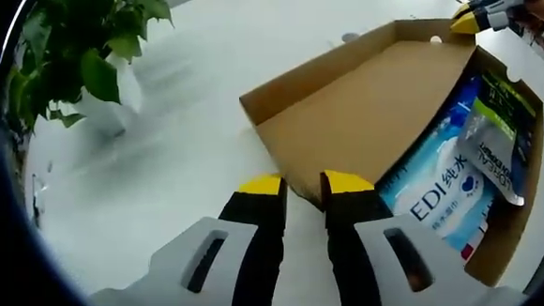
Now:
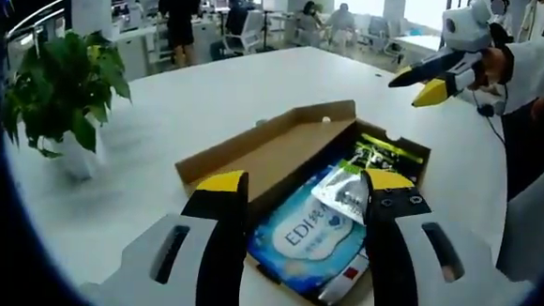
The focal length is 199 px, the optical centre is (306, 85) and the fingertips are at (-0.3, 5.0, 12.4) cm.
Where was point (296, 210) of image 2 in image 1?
[427, 169]
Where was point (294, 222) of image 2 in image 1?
[423, 188]
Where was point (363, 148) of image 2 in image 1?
[491, 86]
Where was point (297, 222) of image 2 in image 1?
[428, 188]
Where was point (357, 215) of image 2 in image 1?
[493, 174]
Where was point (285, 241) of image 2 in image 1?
[412, 215]
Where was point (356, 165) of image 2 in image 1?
[490, 107]
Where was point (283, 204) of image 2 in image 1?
[412, 157]
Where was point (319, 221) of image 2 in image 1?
[452, 184]
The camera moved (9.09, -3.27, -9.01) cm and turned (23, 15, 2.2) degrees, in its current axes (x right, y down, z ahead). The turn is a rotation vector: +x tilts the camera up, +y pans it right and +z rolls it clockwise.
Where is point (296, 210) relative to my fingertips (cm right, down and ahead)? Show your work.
In image 1: (427, 169)
Lens distortion: too large to triangulate
Depth by eye ≈ 21.7 cm
Right of the camera ≈ -1.2 cm
Down from the camera ≈ 16.1 cm
From the fingertips = (right, down, depth) - fingertips = (-1.2, 16.1, 21.7) - (-0.3, 5.0, 12.4) = (-0.9, 11.1, 9.3) cm
Between the fingers? no
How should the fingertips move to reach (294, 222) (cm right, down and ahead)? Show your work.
In image 1: (423, 188)
Lens distortion: too large to triangulate
Depth by eye ≈ 20.3 cm
Right of the camera ≈ -1.5 cm
Down from the camera ≈ 17.1 cm
From the fingertips = (right, down, depth) - fingertips = (-1.5, 17.1, 20.3) - (-0.3, 5.0, 12.4) = (-1.2, 12.1, 7.9) cm
Between the fingers? no
